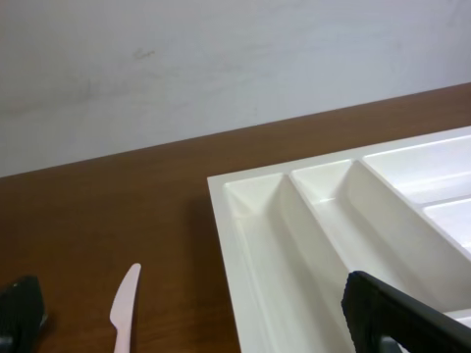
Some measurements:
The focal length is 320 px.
Q: With sorted(objs, key=lambda o: -o.x), would the tray @ (389, 209) appear before or after a detection at the image's centre column?
(a) before (b) after
A: a
Q: After a pan to centre the knife @ (121, 315) that stops halfway, on which side of centre does the knife @ (121, 315) remain, right or left?
(a) left (b) right
A: a
